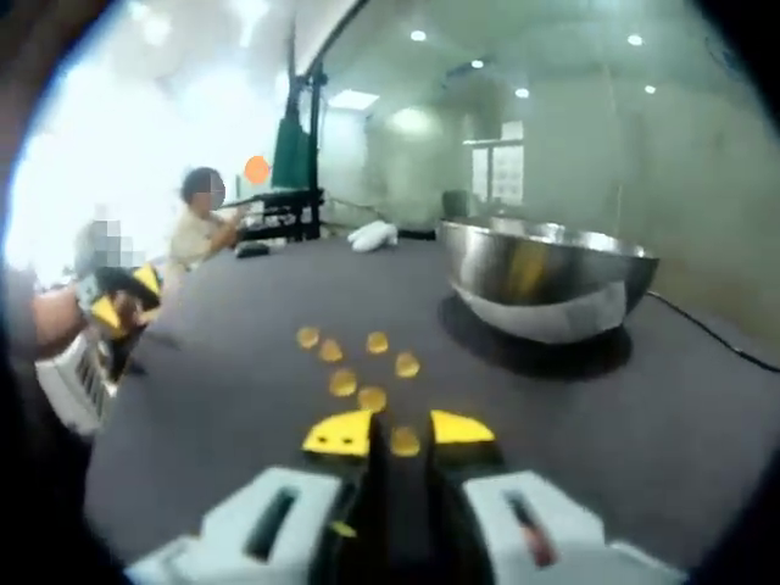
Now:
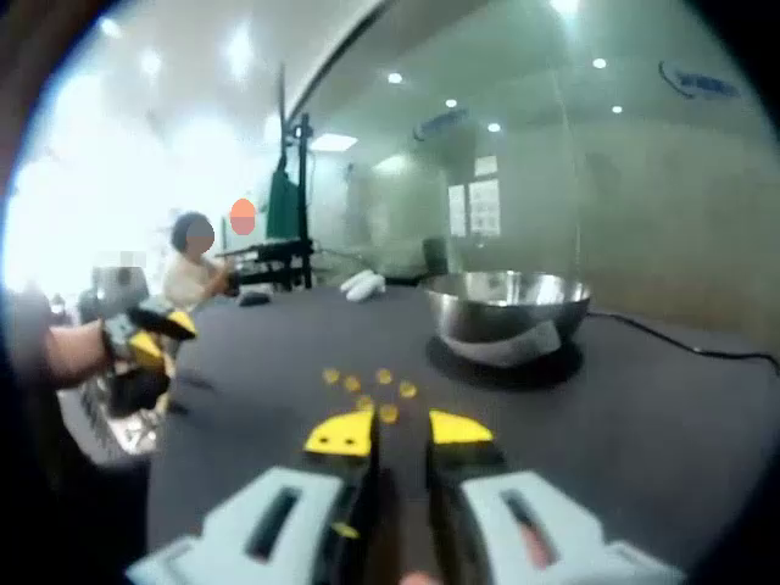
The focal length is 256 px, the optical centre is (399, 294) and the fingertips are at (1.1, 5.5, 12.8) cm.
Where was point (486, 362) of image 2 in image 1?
[523, 334]
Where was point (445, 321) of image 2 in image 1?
[470, 272]
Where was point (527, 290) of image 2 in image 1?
[576, 243]
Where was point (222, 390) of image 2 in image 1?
[192, 351]
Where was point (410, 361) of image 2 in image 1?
[416, 326]
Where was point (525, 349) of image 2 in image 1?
[580, 320]
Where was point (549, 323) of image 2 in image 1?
[617, 285]
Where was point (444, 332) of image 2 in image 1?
[467, 288]
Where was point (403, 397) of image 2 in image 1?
[400, 375]
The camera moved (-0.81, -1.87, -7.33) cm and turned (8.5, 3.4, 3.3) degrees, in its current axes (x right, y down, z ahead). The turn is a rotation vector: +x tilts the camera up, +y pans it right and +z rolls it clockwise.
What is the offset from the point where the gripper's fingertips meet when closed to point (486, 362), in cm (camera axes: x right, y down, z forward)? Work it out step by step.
Match in image 1: (523, 334)
Lens distortion: too large to triangulate
Depth by eye ≈ 23.9 cm
Right of the camera ≈ 8.7 cm
Down from the camera ≈ 6.8 cm
Offset = (right, down, depth) - fingertips = (8.7, 6.8, 23.9) - (1.1, 5.5, 12.8) = (7.6, 1.3, 11.1) cm
Is that point where the fingertips would close? no
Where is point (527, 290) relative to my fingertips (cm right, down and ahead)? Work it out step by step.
Match in image 1: (576, 243)
Lens distortion: too large to triangulate
Depth by eye ≈ 32.8 cm
Right of the camera ≈ 17.8 cm
Down from the camera ≈ -0.6 cm
Offset = (right, down, depth) - fingertips = (17.8, -0.6, 32.8) - (1.1, 5.5, 12.8) = (16.7, -6.1, 20.0) cm
Is that point where the fingertips would close? no
